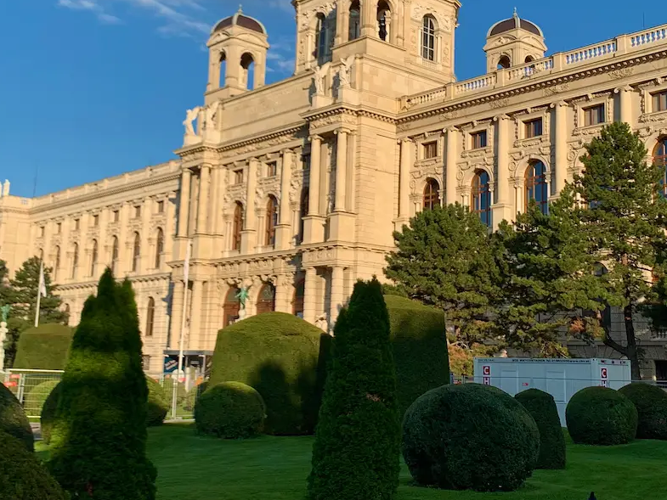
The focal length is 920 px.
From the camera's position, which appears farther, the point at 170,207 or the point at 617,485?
the point at 170,207

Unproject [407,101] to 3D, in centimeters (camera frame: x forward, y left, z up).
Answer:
(5561, -450, 904)

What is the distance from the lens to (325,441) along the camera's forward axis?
586 inches

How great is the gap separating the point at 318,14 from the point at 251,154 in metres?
12.7

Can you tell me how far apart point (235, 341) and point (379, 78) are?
2825 cm

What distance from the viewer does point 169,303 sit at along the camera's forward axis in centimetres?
7102

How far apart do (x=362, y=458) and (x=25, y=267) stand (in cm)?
6762

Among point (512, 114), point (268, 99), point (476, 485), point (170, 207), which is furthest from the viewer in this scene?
point (170, 207)

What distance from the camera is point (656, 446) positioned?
24.0 m

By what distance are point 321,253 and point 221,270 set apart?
13.0m

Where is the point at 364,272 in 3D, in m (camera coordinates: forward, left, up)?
(52.61, -1.76, -1.28)

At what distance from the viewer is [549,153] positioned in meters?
46.6

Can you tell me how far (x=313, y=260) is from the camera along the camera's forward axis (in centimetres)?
5360

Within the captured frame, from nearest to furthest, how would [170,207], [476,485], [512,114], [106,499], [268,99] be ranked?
[106,499] → [476,485] → [512,114] → [268,99] → [170,207]

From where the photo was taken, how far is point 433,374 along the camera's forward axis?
29.4 m

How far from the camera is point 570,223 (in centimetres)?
3681

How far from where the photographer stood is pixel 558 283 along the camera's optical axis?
36601 mm

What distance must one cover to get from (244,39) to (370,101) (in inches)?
711

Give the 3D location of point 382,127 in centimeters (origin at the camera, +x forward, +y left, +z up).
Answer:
(5496, -296, 734)

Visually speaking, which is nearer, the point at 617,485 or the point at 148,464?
the point at 148,464

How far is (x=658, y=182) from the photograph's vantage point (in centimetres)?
3785

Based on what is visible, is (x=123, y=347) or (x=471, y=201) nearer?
(x=123, y=347)

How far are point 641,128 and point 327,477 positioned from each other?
108ft
